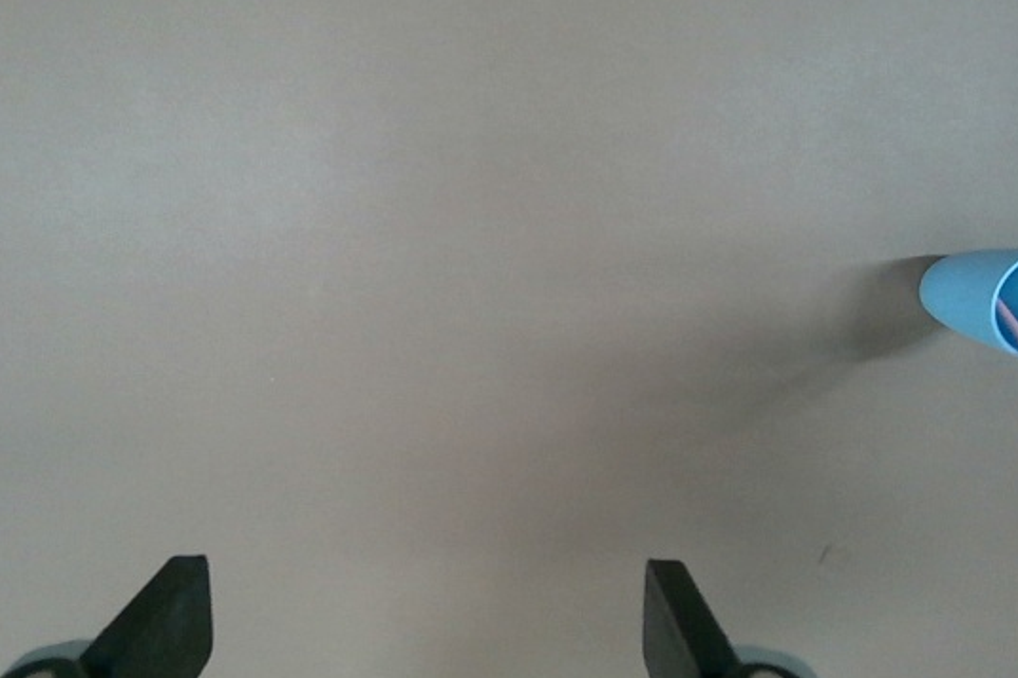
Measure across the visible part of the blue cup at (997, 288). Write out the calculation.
True size ≈ 6.9 cm
Endpoints: (997, 251), (997, 346)
Size in the image = 346 - 251 = 95 px
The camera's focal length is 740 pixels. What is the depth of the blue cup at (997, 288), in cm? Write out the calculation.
Distance = focal length * true size / size in the image = 740 * 6.9 / 95 = 53.7 cm
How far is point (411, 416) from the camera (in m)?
0.616
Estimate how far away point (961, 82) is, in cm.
57.8
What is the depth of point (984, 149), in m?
0.587
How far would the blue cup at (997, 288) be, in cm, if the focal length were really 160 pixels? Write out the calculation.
Distance = focal length * true size / size in the image = 160 * 6.9 / 95 = 11.6 cm
